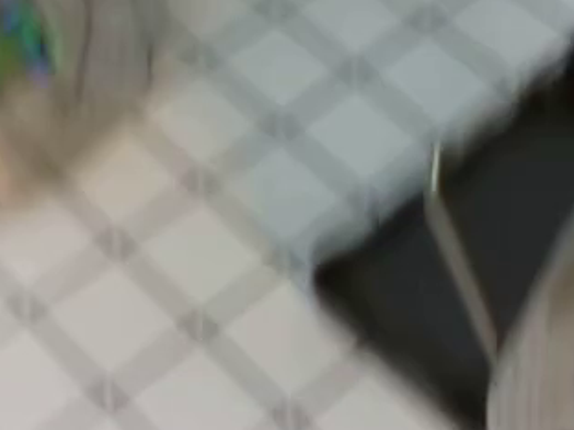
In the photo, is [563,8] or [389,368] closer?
[389,368]

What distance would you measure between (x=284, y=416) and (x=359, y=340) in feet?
0.12

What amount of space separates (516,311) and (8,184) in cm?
18.8

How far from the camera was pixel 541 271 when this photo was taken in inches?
15.83

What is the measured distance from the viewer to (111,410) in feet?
1.25

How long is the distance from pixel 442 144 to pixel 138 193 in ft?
0.38

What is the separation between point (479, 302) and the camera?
1.305ft

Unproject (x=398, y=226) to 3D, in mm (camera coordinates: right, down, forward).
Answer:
(41, 4, 411)

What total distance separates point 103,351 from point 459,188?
0.14 m

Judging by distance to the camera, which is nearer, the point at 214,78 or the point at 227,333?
the point at 227,333

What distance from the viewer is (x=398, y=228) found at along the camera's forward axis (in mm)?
411

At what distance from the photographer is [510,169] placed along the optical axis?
16.58 inches

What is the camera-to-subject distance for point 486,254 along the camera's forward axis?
40.6cm

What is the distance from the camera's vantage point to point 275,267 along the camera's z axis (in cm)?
40.4

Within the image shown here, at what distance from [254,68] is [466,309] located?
5.12 inches

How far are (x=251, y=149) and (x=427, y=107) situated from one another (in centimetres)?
7.1

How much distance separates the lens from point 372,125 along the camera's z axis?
1.412ft

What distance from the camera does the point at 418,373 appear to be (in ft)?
1.25

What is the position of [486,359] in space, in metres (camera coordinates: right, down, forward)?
(0.070, 0.051, 0.388)

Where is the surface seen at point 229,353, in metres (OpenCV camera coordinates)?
(-0.020, 0.048, 0.389)

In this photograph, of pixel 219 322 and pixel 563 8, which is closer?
pixel 219 322
